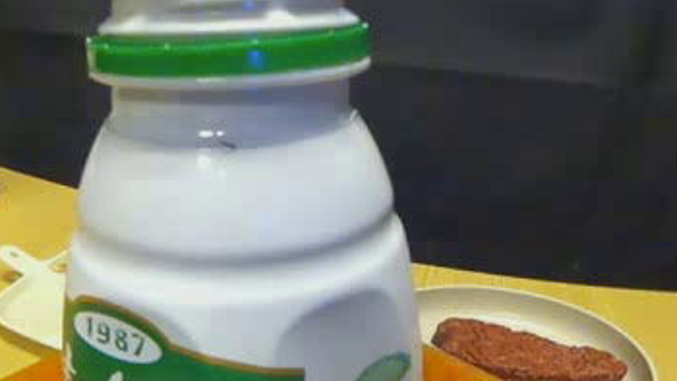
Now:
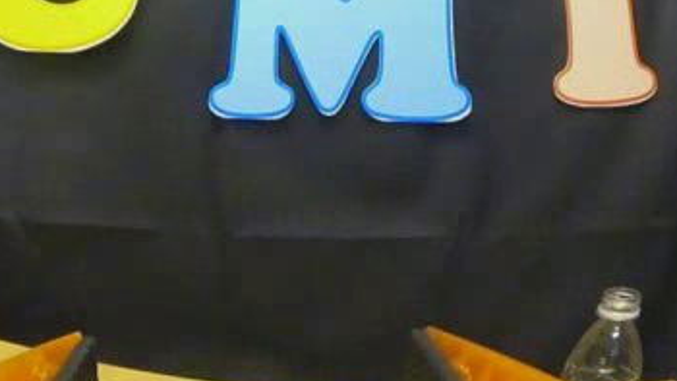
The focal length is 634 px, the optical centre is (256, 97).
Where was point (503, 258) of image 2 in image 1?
[671, 121]
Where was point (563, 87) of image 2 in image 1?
out of view
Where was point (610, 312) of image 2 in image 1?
out of view
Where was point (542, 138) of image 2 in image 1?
out of view
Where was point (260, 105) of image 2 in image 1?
out of view
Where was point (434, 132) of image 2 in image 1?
out of view
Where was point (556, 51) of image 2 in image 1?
out of view
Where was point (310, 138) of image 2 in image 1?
out of view
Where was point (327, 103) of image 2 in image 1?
out of view
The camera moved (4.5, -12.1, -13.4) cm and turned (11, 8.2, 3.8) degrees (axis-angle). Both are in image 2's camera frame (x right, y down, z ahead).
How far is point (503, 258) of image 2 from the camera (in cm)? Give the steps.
Match in image 1: (671, 121)
Lens distortion: too large to triangulate
Depth ≈ 76.4 cm
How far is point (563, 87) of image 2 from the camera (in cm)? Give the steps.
Match in image 1: out of view, so can't triangulate
Depth ≈ 77.6 cm
